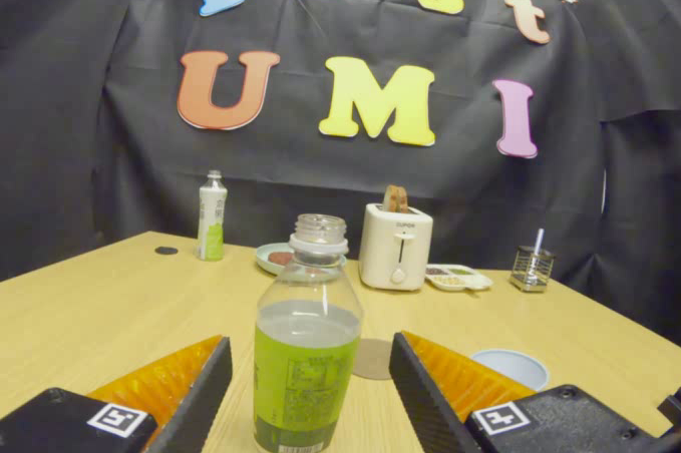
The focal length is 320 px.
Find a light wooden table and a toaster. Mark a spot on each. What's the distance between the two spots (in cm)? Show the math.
Light wooden table: pixel (84, 316), depth ≈ 32.3 cm
Toaster: pixel (396, 247), depth ≈ 59.6 cm
Gap in the image plane ≈ 46.5 cm
Depth gap = 59.6 - 32.3 = 27.3 cm
Total distance = √(gap in the image plane² + depth gap²) = √(46.5² + 27.3²) = 53.9 cm
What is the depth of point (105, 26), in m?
0.73
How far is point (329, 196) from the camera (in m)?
0.92
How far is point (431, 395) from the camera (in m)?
0.09
